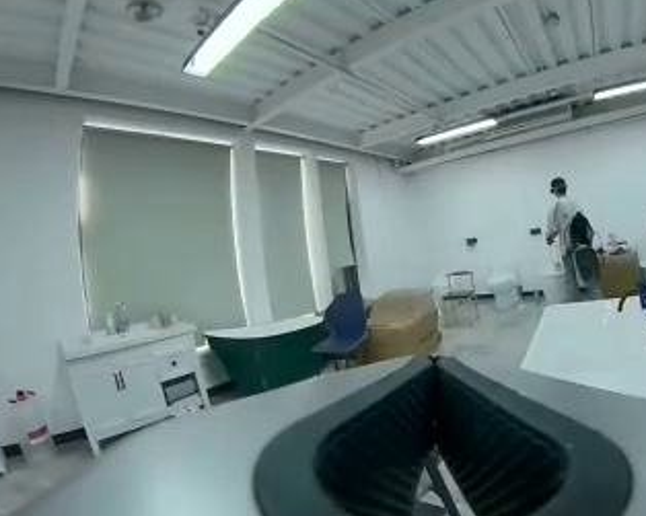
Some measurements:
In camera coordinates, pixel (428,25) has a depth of 1.71 meters.
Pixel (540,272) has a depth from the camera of 4.10 meters.
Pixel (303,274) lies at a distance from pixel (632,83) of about 4.76 meters.
